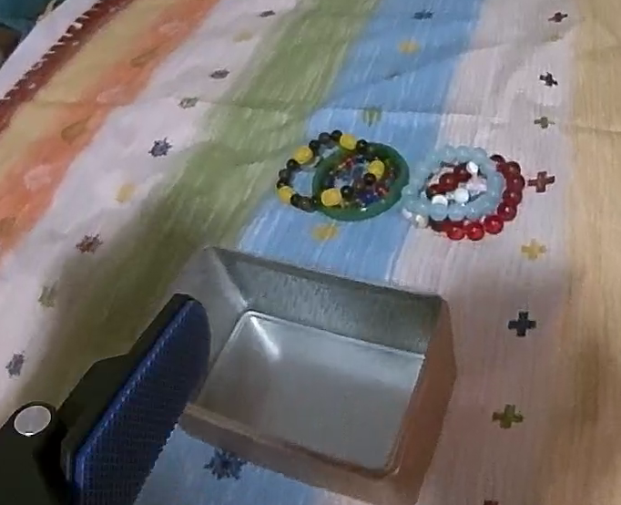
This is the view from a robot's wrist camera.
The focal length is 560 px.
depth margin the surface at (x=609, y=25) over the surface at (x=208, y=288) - 13.0 cm
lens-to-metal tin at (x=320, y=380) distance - 31.4 cm
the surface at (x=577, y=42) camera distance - 43.9 cm
